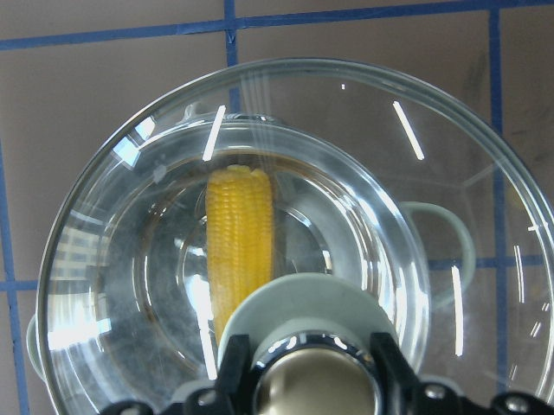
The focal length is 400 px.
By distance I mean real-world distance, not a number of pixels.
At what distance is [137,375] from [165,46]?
293 mm

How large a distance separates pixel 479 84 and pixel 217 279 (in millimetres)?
291

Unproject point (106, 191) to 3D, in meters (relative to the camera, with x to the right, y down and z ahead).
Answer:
(-0.087, -0.007, 0.199)

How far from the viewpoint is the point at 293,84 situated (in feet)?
1.195

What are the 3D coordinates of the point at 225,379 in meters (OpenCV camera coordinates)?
(-0.017, 0.053, 0.122)

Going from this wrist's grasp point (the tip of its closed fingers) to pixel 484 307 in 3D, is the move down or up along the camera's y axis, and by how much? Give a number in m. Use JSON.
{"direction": "down", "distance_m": 0.038}

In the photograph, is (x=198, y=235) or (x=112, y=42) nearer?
(x=198, y=235)

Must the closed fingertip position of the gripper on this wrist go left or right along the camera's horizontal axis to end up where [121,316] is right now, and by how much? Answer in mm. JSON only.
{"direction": "left", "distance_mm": 101}

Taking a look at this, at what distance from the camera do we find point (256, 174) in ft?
0.916

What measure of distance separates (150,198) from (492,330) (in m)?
0.340

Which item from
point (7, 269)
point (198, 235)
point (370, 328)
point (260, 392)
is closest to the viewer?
point (260, 392)

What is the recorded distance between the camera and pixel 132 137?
19.1 cm

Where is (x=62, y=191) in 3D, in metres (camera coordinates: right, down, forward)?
(-0.216, -0.013, 0.393)

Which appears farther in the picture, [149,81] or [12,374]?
[12,374]

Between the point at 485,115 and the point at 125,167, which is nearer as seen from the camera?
the point at 125,167

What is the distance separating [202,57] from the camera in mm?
377

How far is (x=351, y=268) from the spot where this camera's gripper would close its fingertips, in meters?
0.149

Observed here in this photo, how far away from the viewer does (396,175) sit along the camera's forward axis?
1.183ft

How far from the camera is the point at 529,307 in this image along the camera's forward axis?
1.241 ft

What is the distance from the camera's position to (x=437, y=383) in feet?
0.383

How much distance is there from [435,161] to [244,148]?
0.636 ft

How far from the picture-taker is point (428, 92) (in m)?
0.178

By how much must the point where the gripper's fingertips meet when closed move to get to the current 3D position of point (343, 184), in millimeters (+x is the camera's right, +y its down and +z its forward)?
(27, -73, 86)

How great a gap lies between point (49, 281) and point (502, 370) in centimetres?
39.6

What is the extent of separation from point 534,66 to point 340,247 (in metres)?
0.253

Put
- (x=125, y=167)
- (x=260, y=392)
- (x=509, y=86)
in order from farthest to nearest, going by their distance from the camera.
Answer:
1. (x=509, y=86)
2. (x=125, y=167)
3. (x=260, y=392)

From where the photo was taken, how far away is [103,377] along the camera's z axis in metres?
0.204
